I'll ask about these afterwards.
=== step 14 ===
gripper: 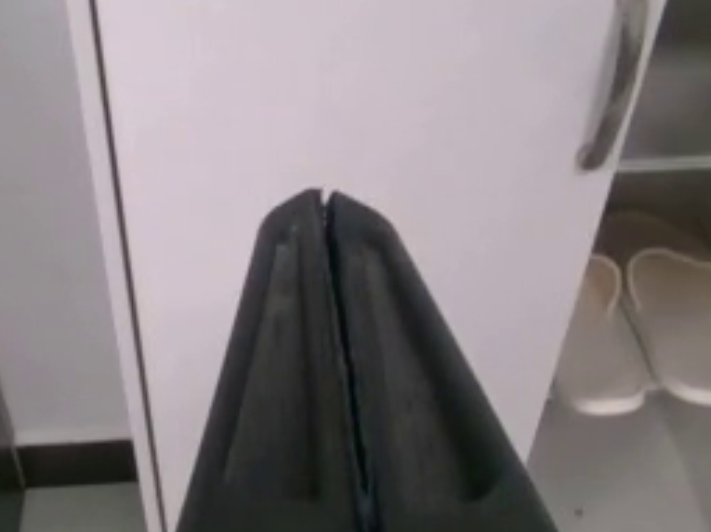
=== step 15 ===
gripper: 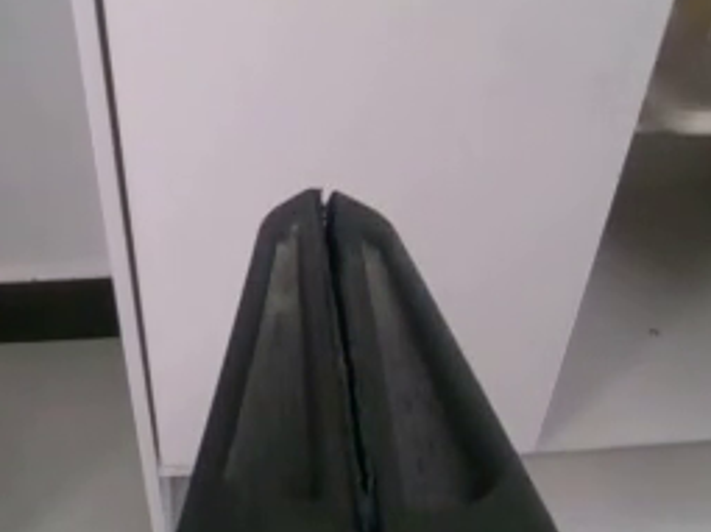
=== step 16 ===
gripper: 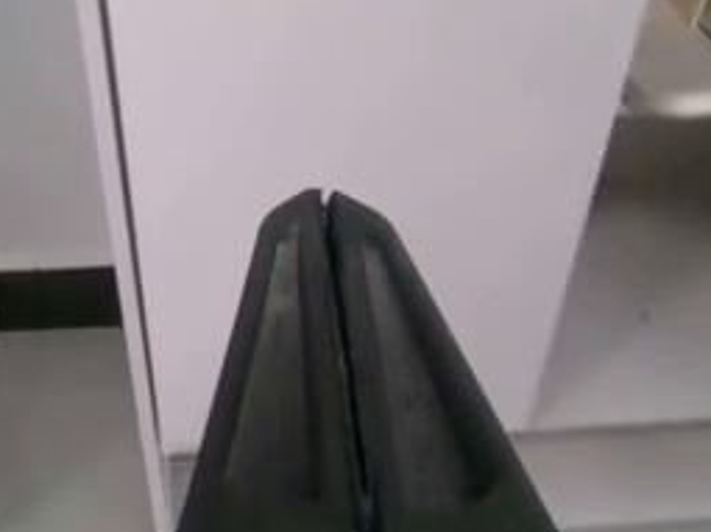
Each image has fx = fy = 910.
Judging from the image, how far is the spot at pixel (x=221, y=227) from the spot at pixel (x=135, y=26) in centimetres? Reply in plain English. Looks like 11.5cm.
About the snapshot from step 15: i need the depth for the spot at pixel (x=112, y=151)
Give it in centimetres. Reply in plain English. Its depth is about 39.3cm.
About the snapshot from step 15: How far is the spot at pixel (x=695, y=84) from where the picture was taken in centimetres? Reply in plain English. Close to 51.0cm.
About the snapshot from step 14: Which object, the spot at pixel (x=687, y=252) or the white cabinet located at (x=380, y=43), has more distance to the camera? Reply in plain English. The spot at pixel (x=687, y=252) is the more distant one.
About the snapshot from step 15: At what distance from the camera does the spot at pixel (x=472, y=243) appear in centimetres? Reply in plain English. 45.9cm, roughly.
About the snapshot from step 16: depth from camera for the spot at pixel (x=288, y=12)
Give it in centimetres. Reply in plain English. About 38.5cm from the camera.
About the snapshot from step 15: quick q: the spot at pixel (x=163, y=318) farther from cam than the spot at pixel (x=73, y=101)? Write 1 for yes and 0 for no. 0
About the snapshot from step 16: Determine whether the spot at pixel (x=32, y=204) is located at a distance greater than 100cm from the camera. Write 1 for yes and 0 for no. 0
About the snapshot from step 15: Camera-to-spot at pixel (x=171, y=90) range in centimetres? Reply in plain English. 37.9cm or so.
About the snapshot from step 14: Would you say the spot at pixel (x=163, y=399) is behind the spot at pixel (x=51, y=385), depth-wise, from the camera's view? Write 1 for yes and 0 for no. 0
